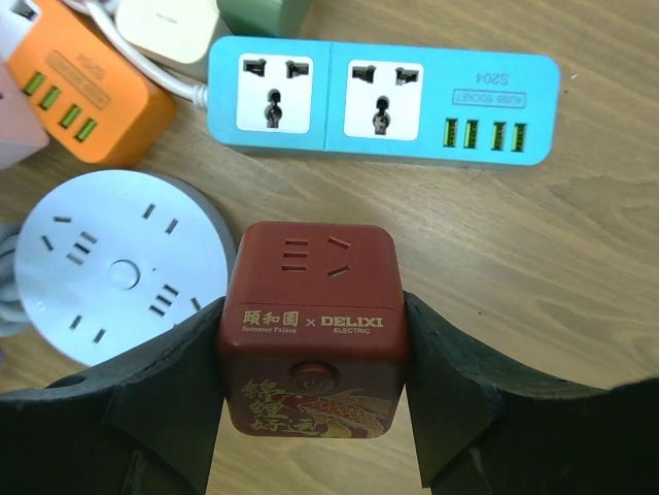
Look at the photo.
distance from camera to pixel (361, 47) (inches)? Just the number.
7.1
What's the depth of the dark red cube at (309, 329) in this frame (inches)? Just the number.
4.4
How far is the dark red cube at (309, 329) located from pixel (361, 47) (inches)? Just the number.
5.2
Quick one: depth of the round pale-blue socket at (118, 270) (inches)? Just the number.
7.7
What distance is the blue power strip at (382, 98) from the camera at (inches)? Just the number.
7.2
How far is pixel (395, 306) from me, looking through this camera (inches)? Just the number.
4.8
Tell me the distance from the viewpoint to pixel (214, 75). (Unit: inches) Just the number.
7.2
